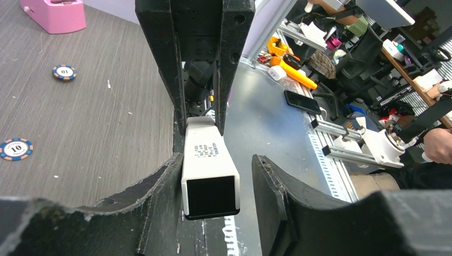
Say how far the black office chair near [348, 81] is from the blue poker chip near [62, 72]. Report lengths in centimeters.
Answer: ~276.6 centimetres
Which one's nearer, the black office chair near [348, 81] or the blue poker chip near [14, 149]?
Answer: The blue poker chip
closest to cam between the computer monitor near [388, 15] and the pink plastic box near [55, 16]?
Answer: The pink plastic box
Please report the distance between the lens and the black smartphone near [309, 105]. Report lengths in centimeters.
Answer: ~87.7 centimetres
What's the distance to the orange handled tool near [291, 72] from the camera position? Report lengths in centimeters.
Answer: ~94.3 centimetres
